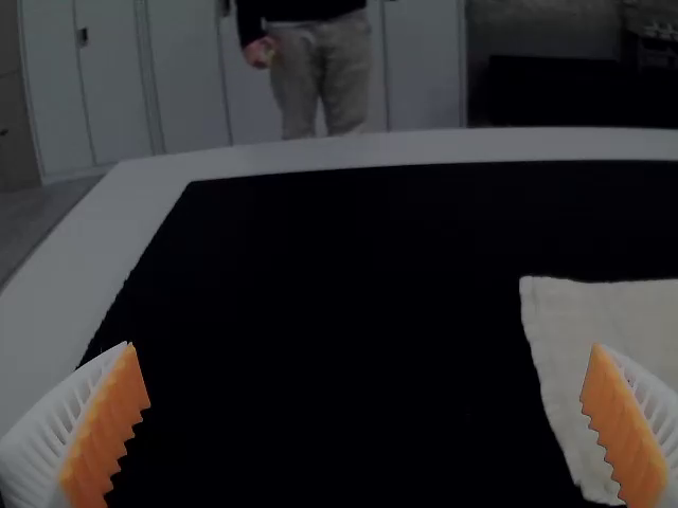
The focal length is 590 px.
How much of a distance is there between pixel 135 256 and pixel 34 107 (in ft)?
11.391

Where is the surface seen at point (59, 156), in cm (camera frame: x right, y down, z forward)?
(-216.5, -75.8, 347.2)

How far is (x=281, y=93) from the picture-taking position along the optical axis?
1.962 m

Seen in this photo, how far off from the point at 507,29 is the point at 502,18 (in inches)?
3.38

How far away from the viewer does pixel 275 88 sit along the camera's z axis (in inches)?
77.35

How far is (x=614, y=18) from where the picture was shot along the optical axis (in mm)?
3585

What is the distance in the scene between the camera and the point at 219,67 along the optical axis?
326.6 centimetres

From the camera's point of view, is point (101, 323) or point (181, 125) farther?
point (181, 125)

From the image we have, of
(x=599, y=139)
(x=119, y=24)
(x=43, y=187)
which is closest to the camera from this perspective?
(x=599, y=139)

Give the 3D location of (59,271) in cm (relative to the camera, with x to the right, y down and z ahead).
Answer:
(-40.1, 0.9, 65.7)

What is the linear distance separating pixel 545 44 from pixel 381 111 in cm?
133.9

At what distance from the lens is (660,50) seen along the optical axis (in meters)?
3.390

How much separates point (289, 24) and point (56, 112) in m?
2.432

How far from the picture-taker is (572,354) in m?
0.433

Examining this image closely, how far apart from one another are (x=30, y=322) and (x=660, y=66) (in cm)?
405.6

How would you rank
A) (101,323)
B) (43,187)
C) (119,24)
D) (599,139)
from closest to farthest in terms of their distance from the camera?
(101,323) → (599,139) → (119,24) → (43,187)

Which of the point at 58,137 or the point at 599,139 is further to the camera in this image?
the point at 58,137

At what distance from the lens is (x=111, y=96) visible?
10.851 ft

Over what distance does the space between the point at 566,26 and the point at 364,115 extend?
241.9cm

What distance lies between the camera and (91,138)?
3429mm

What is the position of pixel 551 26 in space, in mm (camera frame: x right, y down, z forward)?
(1286, -1682, 3633)

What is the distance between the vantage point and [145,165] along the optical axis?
3.407 feet

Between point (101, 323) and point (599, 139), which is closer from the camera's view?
point (101, 323)
